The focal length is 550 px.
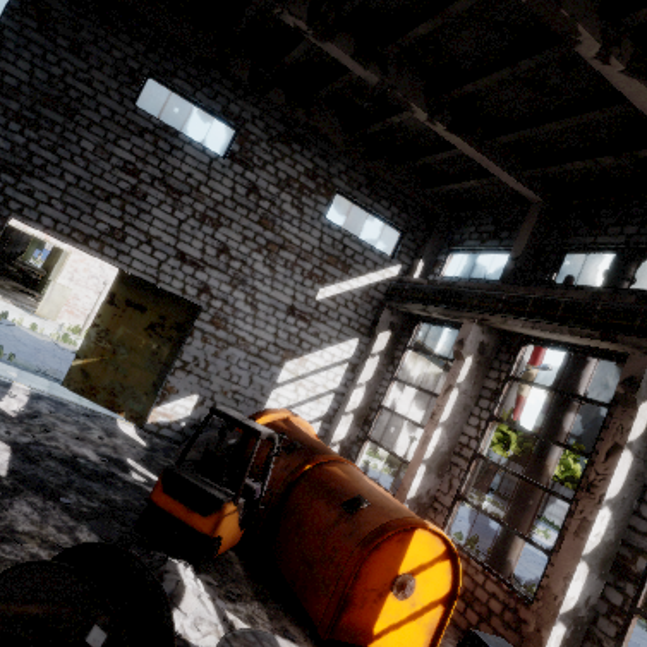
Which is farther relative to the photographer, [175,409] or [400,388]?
[400,388]

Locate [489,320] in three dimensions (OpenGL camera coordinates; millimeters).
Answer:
(4019, 111, -13598)

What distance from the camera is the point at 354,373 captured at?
18143 millimetres

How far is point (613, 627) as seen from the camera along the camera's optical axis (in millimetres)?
9617

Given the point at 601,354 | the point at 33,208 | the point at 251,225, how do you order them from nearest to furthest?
the point at 601,354 < the point at 33,208 < the point at 251,225

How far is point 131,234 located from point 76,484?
7343 mm

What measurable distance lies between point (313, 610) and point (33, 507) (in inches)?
183

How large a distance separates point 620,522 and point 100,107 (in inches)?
586

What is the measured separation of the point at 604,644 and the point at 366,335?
10.4 meters

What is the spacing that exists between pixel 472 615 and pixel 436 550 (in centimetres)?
371

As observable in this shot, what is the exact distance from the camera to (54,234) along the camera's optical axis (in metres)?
13.9

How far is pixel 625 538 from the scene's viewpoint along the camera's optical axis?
32.9ft

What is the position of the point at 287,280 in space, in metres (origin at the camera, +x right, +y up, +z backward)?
(-1.14, 1.34, -16.78)

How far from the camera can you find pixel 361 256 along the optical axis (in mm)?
17729

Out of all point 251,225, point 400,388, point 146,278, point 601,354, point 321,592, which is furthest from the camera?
point 400,388

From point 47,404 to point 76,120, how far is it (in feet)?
24.1

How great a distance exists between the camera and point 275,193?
16270mm

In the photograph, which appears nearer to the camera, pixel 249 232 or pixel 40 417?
pixel 40 417

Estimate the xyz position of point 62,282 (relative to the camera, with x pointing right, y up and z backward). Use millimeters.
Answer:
(-15162, 2417, -31022)

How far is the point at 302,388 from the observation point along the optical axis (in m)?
17.4

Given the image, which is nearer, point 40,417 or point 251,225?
point 40,417

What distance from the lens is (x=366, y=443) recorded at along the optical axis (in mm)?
17594

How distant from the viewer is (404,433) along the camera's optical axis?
4073 cm
